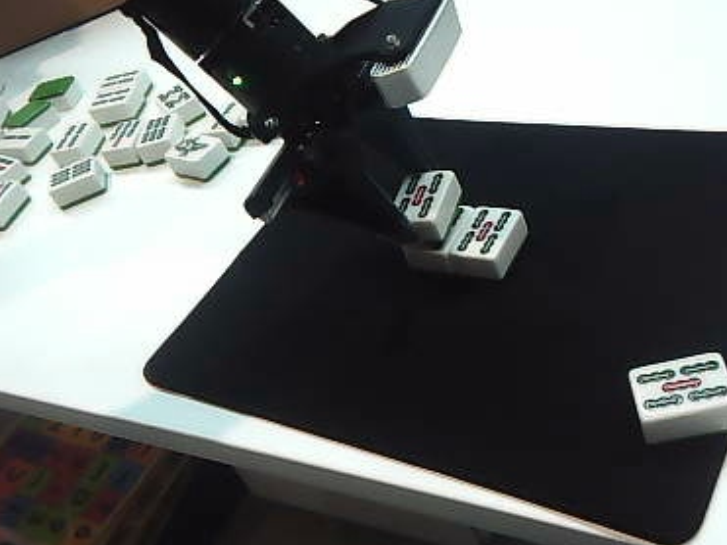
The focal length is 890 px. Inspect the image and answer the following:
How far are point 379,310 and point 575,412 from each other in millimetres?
152

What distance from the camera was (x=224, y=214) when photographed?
699 millimetres

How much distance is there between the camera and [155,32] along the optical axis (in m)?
0.51

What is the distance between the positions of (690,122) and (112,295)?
0.43m

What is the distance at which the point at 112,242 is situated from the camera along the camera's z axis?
2.382ft

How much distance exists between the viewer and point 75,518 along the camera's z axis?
1.32 meters

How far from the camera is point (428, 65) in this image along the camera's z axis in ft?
1.46

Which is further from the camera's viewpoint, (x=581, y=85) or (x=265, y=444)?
(x=581, y=85)

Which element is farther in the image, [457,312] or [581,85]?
[581,85]

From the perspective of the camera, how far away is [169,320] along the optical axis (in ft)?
2.05

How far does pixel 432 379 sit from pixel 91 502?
3.203ft

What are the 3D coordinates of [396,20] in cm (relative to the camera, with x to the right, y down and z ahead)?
(1.7, -12.8, 45.5)

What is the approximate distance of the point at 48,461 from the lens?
4.665 ft

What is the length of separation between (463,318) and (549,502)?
136 millimetres

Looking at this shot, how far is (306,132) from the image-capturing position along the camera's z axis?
19.58 inches

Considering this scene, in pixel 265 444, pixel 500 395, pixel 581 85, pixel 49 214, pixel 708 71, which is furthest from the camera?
pixel 49 214

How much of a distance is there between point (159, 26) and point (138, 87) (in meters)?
0.41

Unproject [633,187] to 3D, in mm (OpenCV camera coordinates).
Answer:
(170, -54, 554)

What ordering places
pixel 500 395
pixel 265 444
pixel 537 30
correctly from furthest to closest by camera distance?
1. pixel 537 30
2. pixel 265 444
3. pixel 500 395

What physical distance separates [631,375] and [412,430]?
121mm

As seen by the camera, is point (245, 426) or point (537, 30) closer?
point (245, 426)

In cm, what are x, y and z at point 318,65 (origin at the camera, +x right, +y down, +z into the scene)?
(-2.4, -11.2, 48.5)

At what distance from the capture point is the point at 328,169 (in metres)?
0.50
